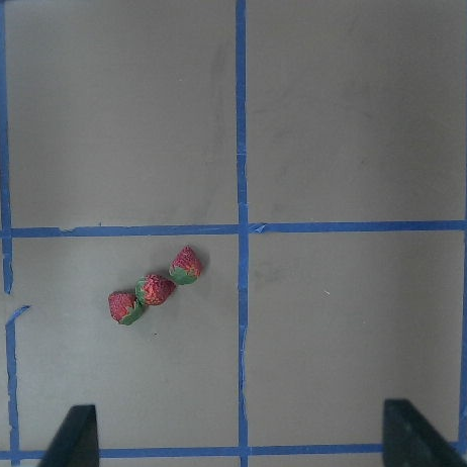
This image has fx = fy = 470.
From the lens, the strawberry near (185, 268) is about 46.8 centimetres away.
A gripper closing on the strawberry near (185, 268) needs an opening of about 3.2 centimetres.
